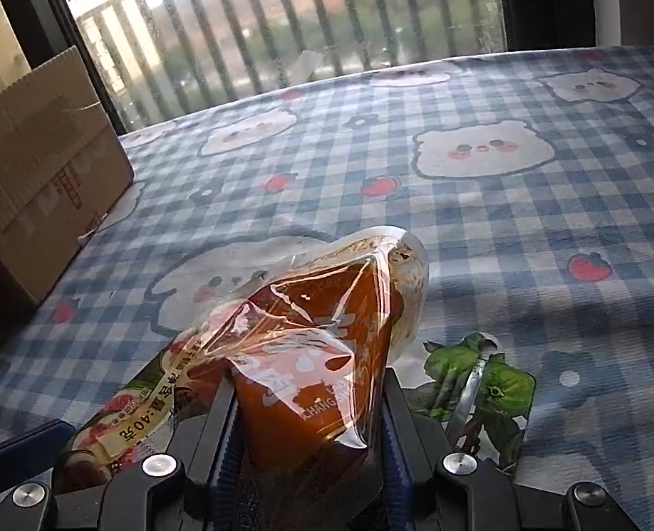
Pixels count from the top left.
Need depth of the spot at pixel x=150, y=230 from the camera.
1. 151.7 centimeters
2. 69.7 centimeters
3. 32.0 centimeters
3
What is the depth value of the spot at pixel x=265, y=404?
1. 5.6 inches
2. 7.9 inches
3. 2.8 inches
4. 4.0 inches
4
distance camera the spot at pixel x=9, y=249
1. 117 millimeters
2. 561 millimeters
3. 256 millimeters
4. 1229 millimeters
3
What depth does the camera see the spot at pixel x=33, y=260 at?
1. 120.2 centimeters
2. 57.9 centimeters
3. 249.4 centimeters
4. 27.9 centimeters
4
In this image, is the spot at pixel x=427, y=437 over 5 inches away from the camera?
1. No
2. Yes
1
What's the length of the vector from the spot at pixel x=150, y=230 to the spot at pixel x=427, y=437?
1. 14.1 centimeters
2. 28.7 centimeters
2
